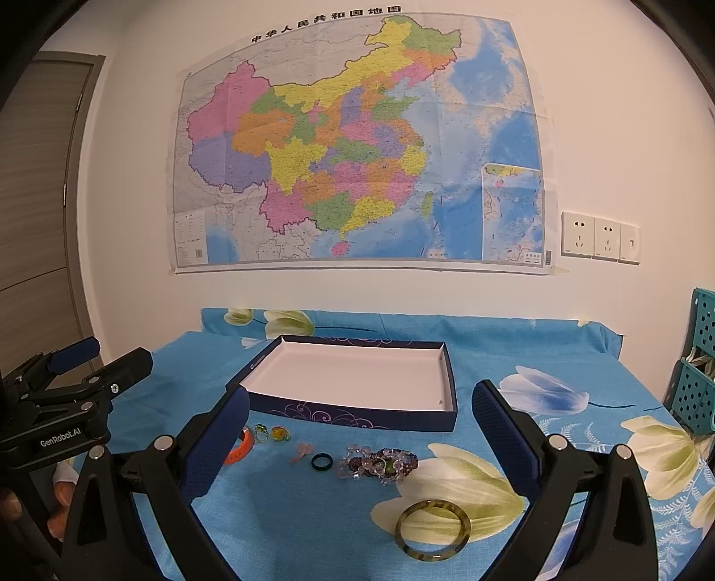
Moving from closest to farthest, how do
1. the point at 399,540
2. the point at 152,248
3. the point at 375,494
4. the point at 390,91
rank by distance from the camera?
the point at 399,540 < the point at 375,494 < the point at 390,91 < the point at 152,248

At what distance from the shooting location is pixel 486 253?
475mm

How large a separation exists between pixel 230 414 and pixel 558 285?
0.592 m

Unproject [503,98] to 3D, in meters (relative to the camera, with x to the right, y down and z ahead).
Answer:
(0.286, -0.418, 0.366)

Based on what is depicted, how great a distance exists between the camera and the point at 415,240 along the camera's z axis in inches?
19.62

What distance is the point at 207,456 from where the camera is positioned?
2.62 inches

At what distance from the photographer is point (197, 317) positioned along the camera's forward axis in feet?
2.225

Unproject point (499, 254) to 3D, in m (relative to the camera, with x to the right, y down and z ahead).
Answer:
(0.270, -0.104, 0.469)

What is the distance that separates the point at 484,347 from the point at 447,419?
0.263 m

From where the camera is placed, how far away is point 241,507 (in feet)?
0.607

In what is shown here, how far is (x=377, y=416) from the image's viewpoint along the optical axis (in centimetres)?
29.1

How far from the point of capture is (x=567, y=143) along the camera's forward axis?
359 mm

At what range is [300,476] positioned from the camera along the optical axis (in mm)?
231

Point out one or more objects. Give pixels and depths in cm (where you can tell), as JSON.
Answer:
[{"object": "blue flowered cloth", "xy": [312, 527], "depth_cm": 17.5}, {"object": "pink trinket", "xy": [303, 452], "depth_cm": 26.4}, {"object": "open navy box", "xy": [352, 413], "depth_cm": 29.6}, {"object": "small greenish ring", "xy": [260, 431]}, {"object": "dark ring", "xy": [322, 461]}, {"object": "mottled olive bangle", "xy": [432, 529]}]

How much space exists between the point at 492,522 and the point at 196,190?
0.830 m

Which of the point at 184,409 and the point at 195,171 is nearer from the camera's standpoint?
the point at 184,409

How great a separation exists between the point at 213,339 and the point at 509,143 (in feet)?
2.431

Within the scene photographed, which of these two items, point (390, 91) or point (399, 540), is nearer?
point (399, 540)
